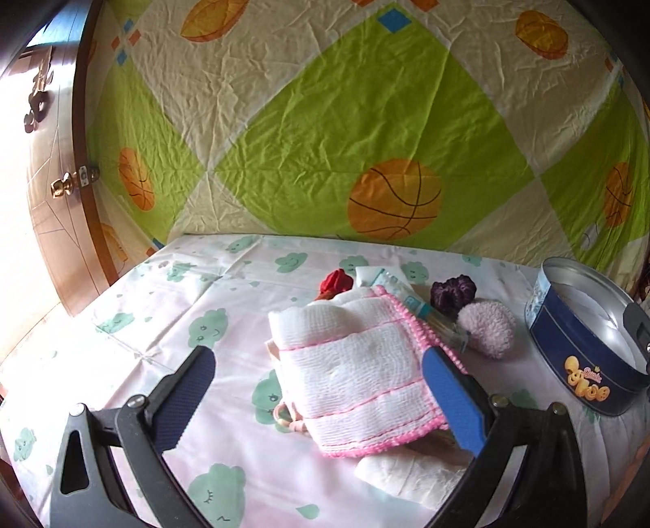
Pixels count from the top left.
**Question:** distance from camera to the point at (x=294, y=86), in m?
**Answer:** 0.279 m

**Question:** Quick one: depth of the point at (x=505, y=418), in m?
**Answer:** 0.053 m

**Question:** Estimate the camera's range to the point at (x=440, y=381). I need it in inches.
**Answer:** 3.5 in

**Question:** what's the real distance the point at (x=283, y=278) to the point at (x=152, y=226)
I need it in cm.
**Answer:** 42.6 cm

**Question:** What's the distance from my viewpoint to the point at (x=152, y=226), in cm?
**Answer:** 51.3 cm

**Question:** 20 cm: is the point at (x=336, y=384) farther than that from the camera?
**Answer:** No

